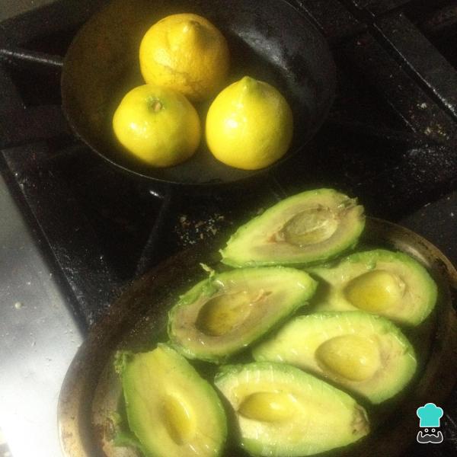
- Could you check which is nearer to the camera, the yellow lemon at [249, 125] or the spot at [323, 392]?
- the spot at [323, 392]
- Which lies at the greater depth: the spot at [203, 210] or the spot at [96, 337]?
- the spot at [203, 210]
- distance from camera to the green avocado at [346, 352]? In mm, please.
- approx. 652 mm
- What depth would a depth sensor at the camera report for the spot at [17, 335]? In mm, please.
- approx. 728 mm
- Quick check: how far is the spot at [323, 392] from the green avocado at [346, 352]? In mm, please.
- approx. 44 mm
